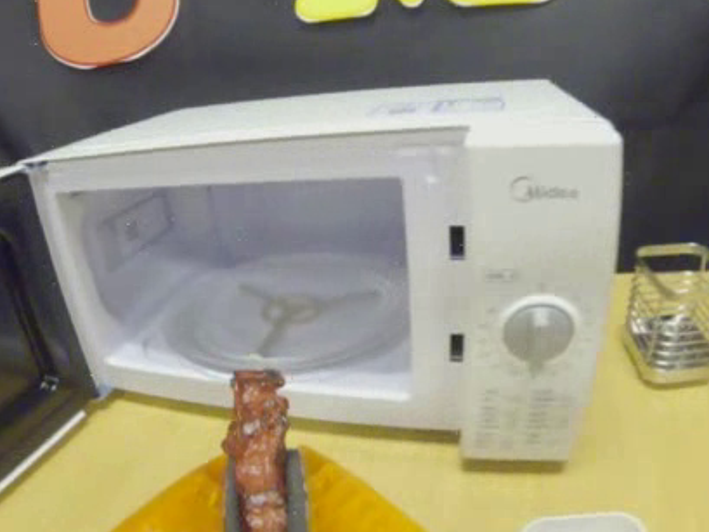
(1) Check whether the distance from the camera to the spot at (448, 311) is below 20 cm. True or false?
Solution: False
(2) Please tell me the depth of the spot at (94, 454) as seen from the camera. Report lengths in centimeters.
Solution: 39.6 cm
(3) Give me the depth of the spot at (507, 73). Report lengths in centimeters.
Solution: 67.1 cm
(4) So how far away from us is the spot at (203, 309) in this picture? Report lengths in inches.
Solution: 22.1 in
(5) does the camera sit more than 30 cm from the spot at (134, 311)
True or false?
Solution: True
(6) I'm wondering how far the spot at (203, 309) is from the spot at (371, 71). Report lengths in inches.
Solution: 16.5 in
